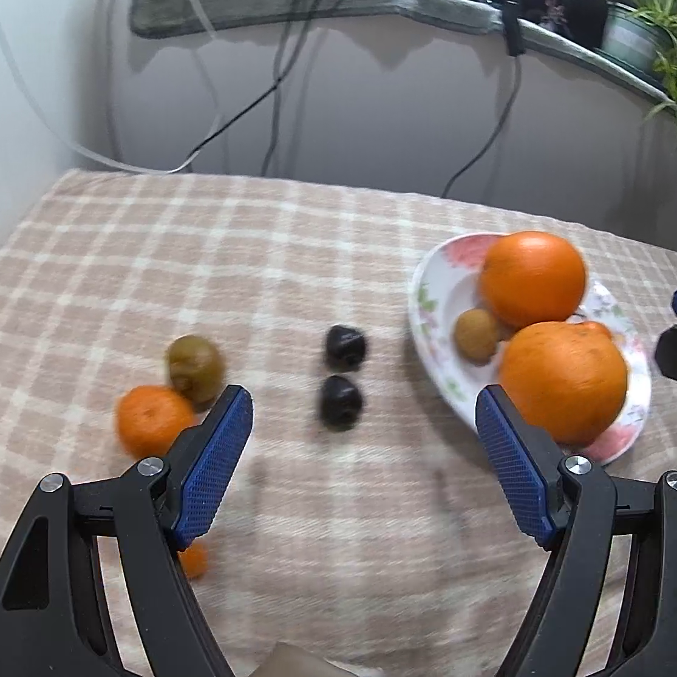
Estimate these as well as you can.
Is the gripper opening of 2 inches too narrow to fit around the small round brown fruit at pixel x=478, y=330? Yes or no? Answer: No
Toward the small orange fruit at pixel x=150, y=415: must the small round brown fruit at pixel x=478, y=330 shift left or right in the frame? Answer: left
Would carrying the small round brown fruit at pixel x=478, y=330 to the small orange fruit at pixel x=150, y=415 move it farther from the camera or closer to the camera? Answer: closer
